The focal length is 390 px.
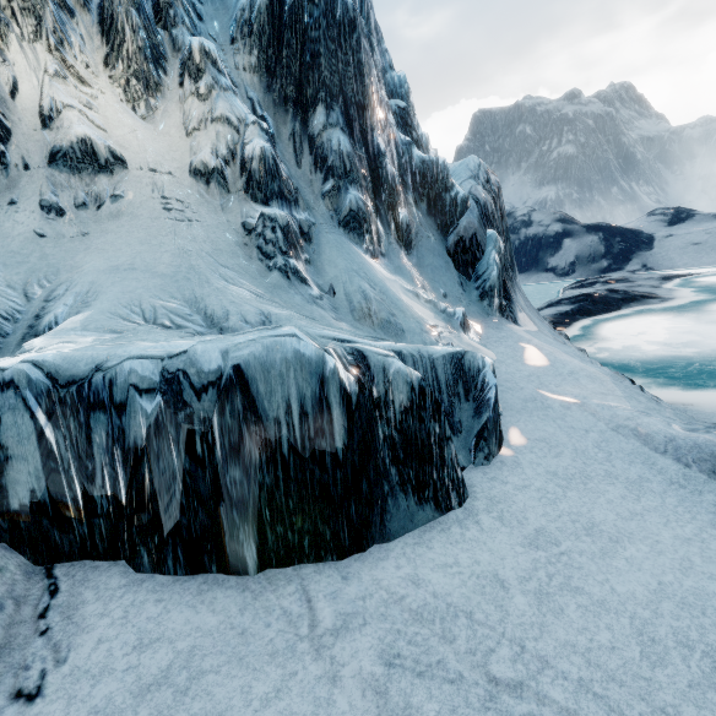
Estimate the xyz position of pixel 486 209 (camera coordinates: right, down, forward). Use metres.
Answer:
(3.14, -3.65, 9.77)

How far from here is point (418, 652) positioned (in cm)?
213

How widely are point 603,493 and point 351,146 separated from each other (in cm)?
678

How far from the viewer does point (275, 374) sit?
223 centimetres

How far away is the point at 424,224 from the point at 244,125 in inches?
165

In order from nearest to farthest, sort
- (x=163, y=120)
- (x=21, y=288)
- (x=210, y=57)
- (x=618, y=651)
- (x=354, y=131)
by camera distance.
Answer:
(x=618, y=651)
(x=21, y=288)
(x=163, y=120)
(x=210, y=57)
(x=354, y=131)

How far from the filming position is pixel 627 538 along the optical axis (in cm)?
321

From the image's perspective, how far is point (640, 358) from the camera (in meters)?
11.3

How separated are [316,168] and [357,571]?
21.5 feet

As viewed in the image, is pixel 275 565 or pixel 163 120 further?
pixel 163 120

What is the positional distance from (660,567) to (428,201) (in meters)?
7.93

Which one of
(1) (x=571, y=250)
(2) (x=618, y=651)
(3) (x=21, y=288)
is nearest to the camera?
(2) (x=618, y=651)

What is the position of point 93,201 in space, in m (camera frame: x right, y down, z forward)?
(-3.29, -1.94, 4.84)

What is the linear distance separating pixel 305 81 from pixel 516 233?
3328 cm

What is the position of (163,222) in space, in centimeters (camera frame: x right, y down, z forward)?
(-244, -169, 490)

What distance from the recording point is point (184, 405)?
2.08m

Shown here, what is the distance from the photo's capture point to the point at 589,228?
32.9 m

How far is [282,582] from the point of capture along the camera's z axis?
2.32 meters

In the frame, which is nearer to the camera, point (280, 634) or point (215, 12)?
point (280, 634)

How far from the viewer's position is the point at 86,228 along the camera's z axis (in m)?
4.59

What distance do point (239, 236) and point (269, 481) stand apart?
13.1 ft

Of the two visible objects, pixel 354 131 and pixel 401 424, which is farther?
pixel 354 131

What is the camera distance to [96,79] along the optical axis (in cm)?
561
